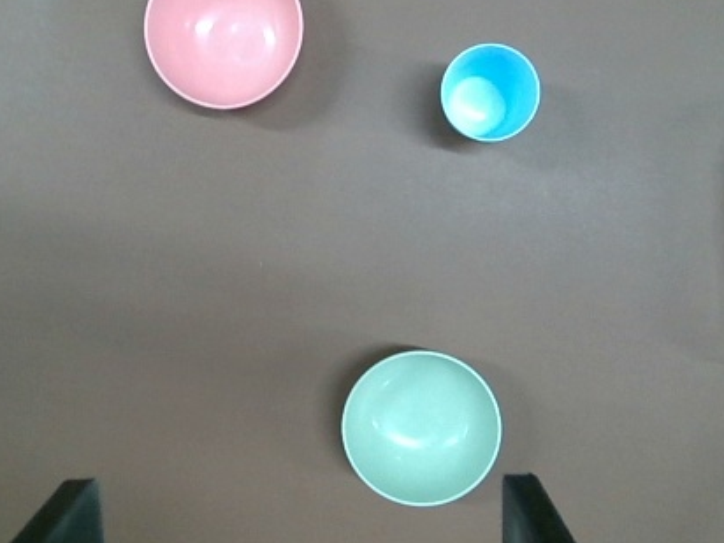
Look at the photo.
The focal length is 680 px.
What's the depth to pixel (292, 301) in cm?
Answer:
It's roughly 63 cm from the lens.
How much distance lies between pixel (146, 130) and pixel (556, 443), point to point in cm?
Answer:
Estimated: 47 cm.
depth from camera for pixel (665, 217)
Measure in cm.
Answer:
61 cm, roughly.
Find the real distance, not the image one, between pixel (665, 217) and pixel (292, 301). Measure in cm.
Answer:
approx 34 cm
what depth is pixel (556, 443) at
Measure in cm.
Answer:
Looks like 64 cm.
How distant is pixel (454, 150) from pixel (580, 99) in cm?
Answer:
They're about 12 cm apart.
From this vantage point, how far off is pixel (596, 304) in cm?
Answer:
I'd estimate 62 cm.
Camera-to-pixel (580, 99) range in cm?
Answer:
It's about 60 cm away.
